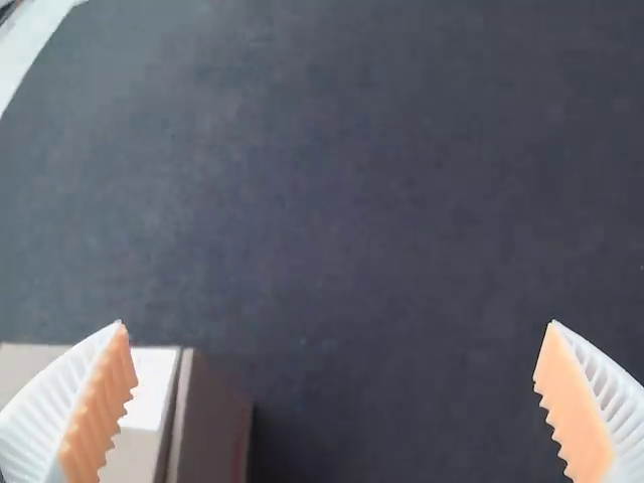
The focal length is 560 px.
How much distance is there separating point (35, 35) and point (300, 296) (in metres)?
0.846

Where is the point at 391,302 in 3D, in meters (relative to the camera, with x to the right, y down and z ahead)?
(0.042, 0.033, 0.375)

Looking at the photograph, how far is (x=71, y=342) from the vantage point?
0.434 metres

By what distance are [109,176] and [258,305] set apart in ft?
0.836

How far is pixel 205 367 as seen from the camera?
299 mm

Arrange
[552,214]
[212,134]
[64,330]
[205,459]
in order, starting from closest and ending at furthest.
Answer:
[205,459]
[552,214]
[64,330]
[212,134]

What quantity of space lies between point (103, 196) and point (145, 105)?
0.131 meters

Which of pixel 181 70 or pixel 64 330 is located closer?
pixel 64 330

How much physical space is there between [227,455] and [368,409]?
0.308 feet

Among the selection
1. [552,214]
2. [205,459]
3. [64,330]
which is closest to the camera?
[205,459]

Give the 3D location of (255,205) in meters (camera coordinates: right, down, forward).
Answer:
(-0.062, -0.039, 0.455)

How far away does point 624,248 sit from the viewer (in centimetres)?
34.3

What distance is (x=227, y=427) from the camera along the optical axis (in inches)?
12.60

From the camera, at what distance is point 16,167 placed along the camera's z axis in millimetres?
623

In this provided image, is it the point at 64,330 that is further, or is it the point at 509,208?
the point at 64,330

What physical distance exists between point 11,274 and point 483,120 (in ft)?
1.641

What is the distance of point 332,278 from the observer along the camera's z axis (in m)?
0.398

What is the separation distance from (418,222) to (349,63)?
0.207 meters

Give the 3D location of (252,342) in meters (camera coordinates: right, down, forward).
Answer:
(-0.055, 0.063, 0.388)

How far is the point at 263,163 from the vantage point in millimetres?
479

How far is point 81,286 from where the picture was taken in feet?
1.532

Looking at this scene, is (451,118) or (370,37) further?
(370,37)

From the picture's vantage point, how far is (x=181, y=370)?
0.930ft
